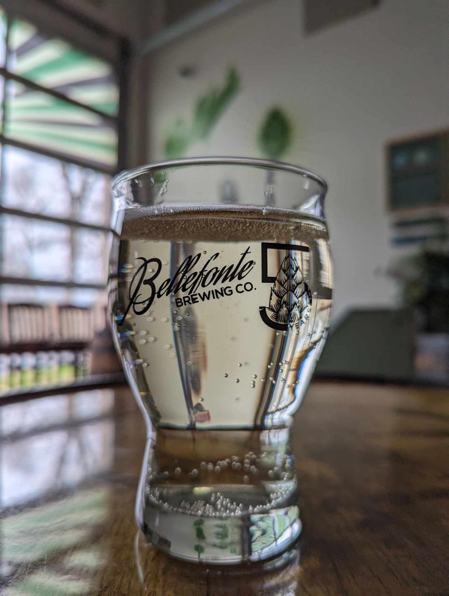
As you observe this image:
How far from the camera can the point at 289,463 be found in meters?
0.27

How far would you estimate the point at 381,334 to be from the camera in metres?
2.46

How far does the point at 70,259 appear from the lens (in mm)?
4098

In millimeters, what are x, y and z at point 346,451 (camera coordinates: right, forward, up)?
(106, 407, -132)

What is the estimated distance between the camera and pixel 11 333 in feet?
11.0

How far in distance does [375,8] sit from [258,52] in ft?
3.25

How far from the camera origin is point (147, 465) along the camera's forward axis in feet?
0.88

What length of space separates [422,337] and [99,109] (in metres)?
3.57

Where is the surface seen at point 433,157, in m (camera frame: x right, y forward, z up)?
(1.26, 2.83, 0.85)

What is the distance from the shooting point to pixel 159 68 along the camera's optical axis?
452cm

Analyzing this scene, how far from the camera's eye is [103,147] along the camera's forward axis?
443 cm

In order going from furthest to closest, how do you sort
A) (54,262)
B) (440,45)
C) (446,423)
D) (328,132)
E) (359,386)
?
(54,262), (328,132), (440,45), (359,386), (446,423)

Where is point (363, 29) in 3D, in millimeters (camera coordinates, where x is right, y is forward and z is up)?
(937, 3184, 1813)

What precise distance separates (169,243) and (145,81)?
4909 mm

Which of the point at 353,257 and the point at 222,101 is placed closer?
the point at 353,257

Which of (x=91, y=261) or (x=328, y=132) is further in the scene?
(x=91, y=261)

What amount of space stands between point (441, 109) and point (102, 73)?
3042mm

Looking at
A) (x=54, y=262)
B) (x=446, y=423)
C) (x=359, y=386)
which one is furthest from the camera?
(x=54, y=262)

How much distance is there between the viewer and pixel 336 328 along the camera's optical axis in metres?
2.80

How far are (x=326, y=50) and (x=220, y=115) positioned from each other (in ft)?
3.28

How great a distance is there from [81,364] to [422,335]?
8.64 ft

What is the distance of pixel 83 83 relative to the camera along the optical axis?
4.21 meters

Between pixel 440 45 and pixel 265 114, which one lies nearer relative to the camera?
pixel 440 45
